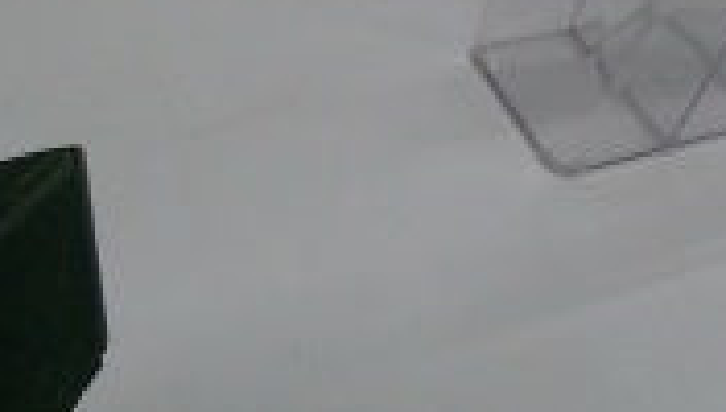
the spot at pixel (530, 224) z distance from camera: 10 inches.
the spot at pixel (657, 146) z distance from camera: 11 inches.
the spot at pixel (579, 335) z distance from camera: 9 inches.
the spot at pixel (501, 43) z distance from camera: 11 inches.
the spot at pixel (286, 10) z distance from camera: 11 inches.
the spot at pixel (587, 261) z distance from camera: 10 inches.
